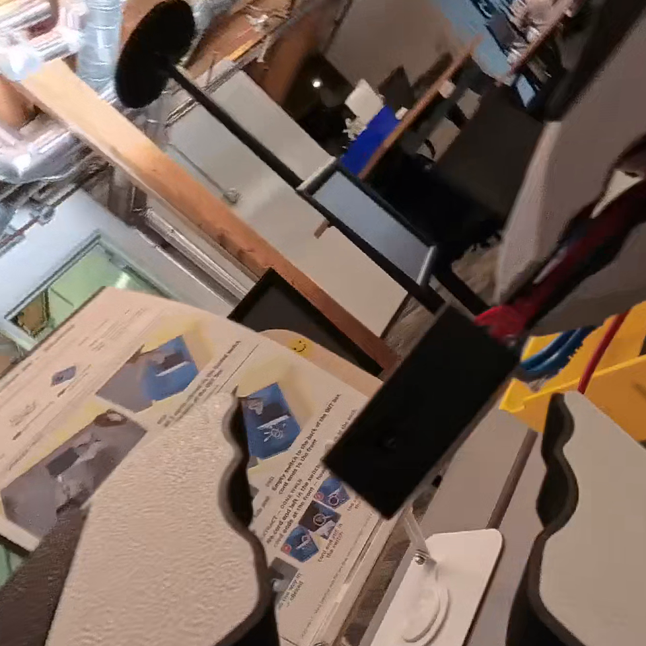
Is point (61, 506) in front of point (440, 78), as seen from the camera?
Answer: Yes
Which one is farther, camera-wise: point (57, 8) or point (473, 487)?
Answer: It's point (57, 8).
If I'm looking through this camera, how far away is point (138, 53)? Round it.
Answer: 7 ft from the camera.
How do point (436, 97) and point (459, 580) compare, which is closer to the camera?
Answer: I'd say point (459, 580).
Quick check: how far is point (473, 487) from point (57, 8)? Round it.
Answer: That's roughly 12 ft.
